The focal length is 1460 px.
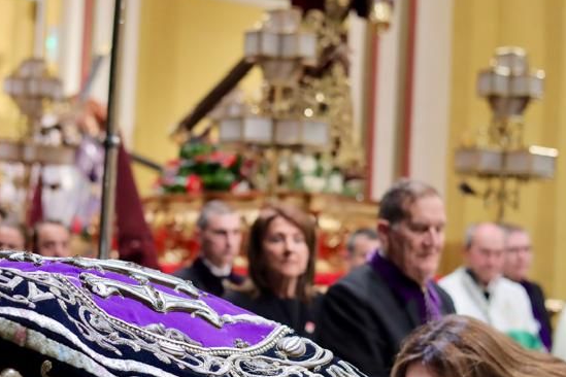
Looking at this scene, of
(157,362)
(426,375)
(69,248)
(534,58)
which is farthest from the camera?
(534,58)

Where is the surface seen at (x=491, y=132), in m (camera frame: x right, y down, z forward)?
(1.18, -0.32, 8.36)

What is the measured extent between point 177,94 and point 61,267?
14377mm

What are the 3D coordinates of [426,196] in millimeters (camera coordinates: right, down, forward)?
(404, 22, 4134)

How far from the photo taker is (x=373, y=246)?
21.8ft

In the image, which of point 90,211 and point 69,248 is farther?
point 90,211

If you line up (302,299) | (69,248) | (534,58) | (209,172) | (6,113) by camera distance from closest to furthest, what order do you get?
(302,299)
(69,248)
(209,172)
(534,58)
(6,113)

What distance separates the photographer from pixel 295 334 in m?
2.33

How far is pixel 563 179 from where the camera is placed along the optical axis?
9.90 metres

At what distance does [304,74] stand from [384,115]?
5.46 ft

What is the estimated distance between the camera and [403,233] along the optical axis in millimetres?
4172

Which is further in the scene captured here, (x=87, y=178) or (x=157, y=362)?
(x=87, y=178)

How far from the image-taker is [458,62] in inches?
414

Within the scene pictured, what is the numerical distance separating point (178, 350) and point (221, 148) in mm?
5818

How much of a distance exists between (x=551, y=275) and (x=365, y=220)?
91.1 inches

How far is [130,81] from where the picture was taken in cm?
1372

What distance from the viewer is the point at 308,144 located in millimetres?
6905

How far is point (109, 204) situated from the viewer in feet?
10.2

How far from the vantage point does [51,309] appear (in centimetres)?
193

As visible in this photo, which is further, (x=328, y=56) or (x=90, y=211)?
(x=90, y=211)

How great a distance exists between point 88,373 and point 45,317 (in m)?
0.09

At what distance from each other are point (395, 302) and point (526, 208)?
604 centimetres

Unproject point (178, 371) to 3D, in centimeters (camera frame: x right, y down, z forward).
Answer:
(-14, 25, 198)
